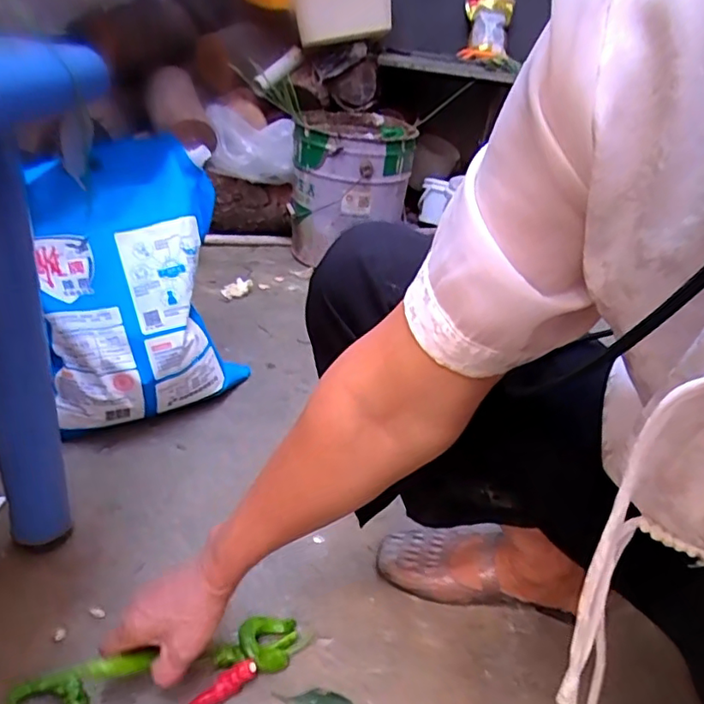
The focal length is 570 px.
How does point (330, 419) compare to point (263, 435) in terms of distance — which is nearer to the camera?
point (330, 419)

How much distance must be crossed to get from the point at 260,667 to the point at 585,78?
1.734 ft

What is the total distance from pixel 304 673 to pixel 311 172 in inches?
37.24

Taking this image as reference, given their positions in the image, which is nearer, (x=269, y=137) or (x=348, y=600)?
(x=348, y=600)

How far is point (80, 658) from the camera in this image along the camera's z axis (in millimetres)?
530

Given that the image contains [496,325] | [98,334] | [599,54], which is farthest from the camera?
[98,334]

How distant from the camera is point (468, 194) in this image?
0.963ft

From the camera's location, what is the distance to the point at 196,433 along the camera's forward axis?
813mm

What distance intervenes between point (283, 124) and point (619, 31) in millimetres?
1152

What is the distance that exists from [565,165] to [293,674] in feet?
1.63

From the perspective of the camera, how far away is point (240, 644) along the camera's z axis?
1.759 ft

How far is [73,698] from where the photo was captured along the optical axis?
0.48 m

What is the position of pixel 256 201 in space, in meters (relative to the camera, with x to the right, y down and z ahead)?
(-0.224, -0.352, 1.338)

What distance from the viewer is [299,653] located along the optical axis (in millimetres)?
547

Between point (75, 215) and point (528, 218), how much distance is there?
653 mm

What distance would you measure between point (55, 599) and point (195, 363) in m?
0.33

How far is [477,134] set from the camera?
1.57 metres

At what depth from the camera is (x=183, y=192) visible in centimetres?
82.7

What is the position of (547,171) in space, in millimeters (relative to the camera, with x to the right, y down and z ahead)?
(87, -80, 253)

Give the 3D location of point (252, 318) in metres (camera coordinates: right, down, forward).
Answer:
(-0.191, -0.065, 1.094)

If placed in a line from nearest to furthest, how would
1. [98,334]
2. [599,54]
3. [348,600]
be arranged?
[599,54] → [348,600] → [98,334]

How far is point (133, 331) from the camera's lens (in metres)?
0.76
